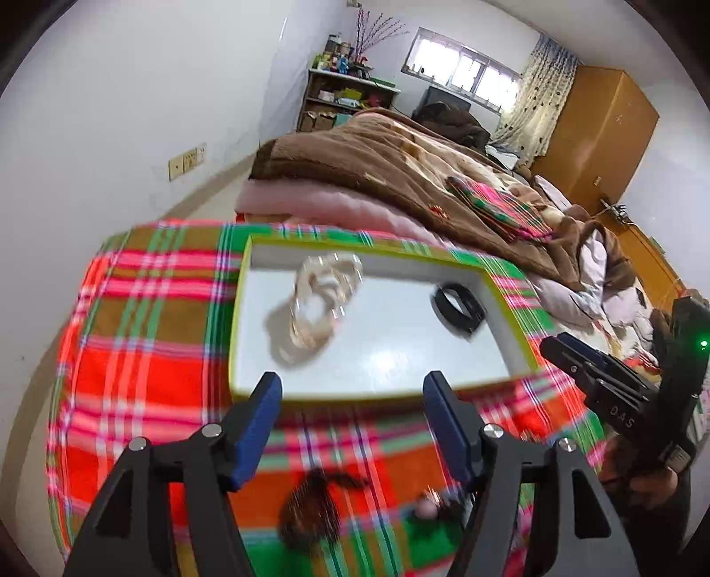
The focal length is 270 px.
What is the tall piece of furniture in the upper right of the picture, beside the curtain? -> A brown cabinet
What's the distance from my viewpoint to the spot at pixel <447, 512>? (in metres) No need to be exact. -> 0.14 m
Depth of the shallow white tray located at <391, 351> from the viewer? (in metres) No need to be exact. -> 0.23 m
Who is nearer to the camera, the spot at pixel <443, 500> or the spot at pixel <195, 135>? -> The spot at pixel <443, 500>
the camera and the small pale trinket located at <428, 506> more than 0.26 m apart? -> Nope
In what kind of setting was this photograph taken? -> The photograph was taken in a lived-in bedroom.
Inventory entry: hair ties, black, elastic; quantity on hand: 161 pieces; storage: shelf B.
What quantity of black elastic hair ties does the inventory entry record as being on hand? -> 161 pieces
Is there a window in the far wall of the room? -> Yes, there is.
